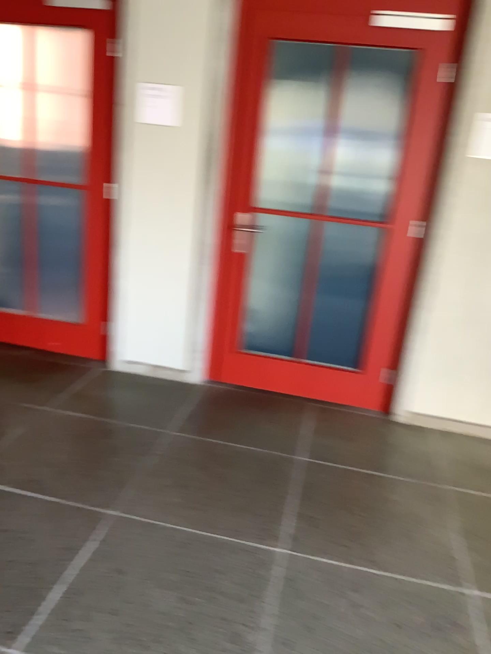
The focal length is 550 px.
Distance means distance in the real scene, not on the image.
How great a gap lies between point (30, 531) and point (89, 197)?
2014mm

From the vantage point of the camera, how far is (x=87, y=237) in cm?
339

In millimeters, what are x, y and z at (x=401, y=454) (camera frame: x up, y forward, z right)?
(-675, 2855, 805)

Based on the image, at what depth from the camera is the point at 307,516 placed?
2.28 metres

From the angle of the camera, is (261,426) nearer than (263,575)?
No

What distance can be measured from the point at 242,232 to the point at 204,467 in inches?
54.3

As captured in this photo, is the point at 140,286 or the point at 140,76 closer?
the point at 140,76

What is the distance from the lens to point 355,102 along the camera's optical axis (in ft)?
9.39

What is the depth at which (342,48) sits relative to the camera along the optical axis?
9.18 feet

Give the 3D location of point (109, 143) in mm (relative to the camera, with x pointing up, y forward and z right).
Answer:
(1075, 3240, -806)

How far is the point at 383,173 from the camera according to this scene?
9.75ft

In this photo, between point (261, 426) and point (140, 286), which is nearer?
point (261, 426)

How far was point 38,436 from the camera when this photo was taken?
265 centimetres

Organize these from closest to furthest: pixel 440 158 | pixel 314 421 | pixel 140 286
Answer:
pixel 440 158
pixel 314 421
pixel 140 286

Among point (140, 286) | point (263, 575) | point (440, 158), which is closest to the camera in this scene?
point (263, 575)

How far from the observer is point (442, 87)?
2756 millimetres

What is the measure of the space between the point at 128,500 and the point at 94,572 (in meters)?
0.41

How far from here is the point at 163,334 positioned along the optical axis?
11.2 ft

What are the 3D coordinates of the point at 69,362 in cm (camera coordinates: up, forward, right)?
(-24, 353, -114)

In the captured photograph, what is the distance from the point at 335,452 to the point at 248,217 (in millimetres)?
1403

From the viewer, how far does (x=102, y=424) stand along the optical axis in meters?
2.83

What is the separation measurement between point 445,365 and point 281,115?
200 cm

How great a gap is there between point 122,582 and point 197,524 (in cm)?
40
